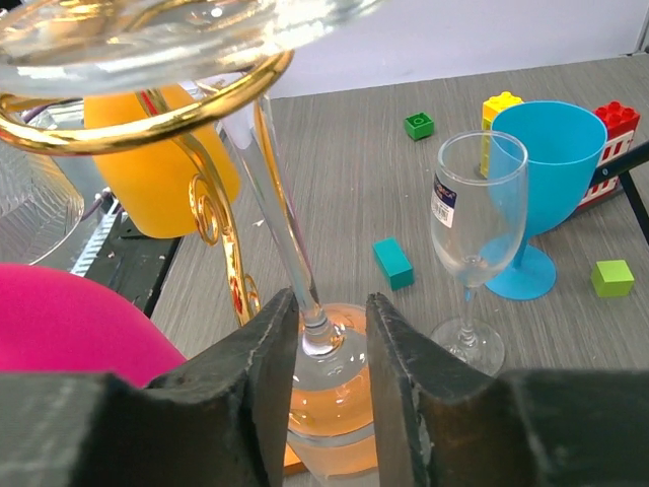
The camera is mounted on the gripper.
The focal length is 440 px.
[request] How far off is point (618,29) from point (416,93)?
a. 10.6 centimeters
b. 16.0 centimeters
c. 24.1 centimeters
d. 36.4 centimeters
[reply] d
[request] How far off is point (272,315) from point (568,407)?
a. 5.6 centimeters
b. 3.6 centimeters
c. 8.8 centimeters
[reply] c
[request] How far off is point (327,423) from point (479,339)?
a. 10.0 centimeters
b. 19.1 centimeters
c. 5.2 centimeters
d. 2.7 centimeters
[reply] b
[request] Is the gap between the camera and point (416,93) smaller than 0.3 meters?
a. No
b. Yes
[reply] a
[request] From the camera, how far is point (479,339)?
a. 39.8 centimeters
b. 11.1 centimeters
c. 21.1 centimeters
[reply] a
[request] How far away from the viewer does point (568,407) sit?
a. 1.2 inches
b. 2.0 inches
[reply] a
